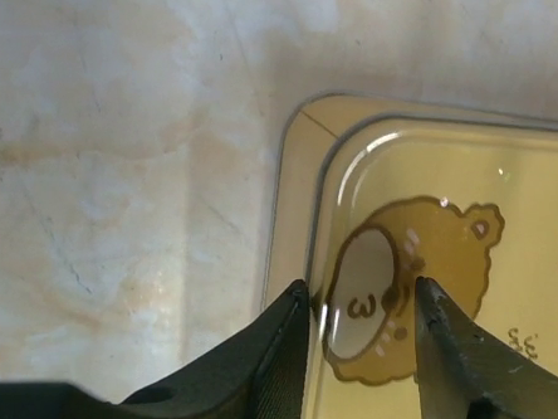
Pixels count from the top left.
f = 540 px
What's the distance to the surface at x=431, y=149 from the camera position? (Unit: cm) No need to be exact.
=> 14 cm
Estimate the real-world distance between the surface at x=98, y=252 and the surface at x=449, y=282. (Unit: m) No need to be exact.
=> 0.11 m
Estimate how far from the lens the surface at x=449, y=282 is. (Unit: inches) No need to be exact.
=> 6 in
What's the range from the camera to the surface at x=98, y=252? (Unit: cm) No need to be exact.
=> 19 cm
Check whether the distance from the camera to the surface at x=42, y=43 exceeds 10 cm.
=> yes
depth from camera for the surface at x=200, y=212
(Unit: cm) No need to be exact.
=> 19 cm
